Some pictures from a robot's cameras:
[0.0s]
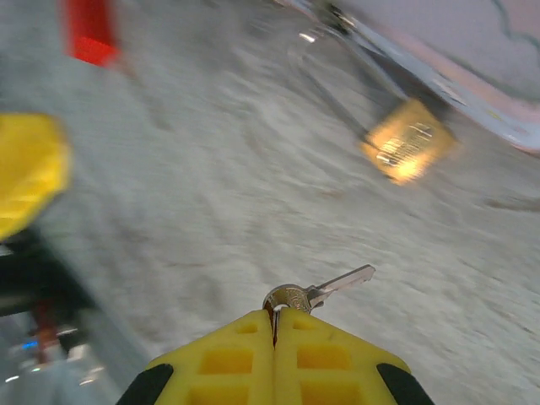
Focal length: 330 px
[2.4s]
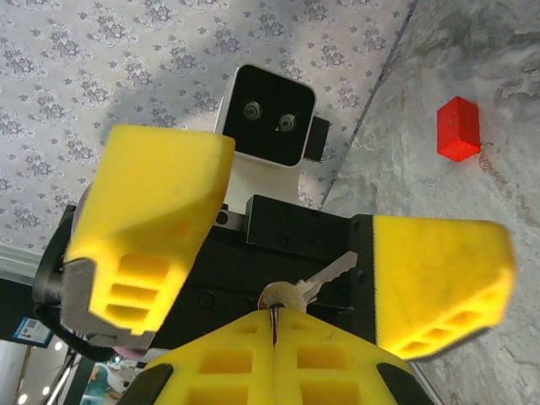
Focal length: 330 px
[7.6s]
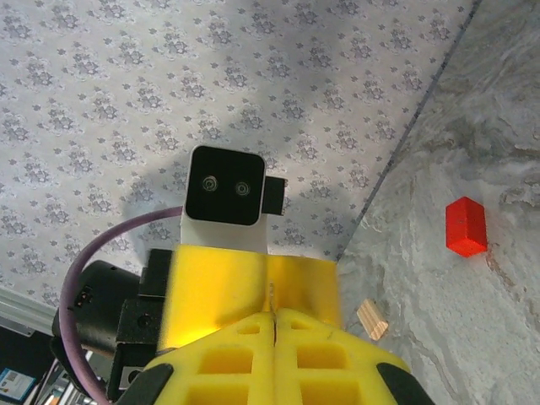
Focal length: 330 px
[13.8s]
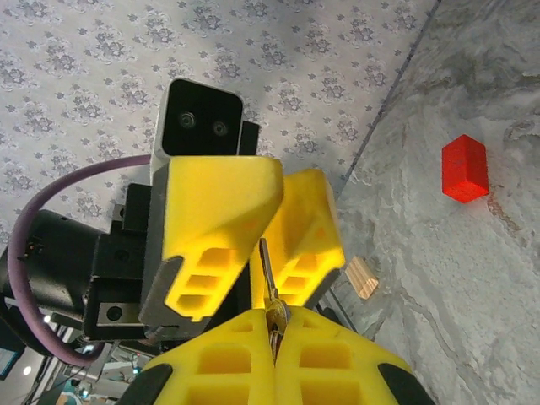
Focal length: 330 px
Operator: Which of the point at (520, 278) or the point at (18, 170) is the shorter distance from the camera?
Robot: the point at (520, 278)
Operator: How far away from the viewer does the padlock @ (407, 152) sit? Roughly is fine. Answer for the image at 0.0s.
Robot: 13 cm
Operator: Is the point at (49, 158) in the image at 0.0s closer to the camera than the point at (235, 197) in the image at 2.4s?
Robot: yes
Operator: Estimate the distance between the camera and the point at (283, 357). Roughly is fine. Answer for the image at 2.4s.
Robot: 7 cm
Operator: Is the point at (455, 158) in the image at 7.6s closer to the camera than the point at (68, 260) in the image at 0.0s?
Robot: no
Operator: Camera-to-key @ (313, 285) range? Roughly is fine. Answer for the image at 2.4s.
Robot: 13 cm
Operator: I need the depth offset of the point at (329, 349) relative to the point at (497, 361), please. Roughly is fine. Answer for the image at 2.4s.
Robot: -18 cm
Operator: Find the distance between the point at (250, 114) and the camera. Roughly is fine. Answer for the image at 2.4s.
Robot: 16 cm
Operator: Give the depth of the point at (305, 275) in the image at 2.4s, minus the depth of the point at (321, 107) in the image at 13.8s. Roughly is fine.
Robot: -49 cm
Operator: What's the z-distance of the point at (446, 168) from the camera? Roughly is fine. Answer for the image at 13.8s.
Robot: 34 cm
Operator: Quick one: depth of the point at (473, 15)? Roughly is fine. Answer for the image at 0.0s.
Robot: 13 cm
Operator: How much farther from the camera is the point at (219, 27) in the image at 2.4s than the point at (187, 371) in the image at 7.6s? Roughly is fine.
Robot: 53 cm
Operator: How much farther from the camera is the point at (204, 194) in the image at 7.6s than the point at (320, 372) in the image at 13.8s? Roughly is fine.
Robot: 12 cm
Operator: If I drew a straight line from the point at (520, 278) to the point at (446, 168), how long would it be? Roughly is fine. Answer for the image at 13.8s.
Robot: 13 cm
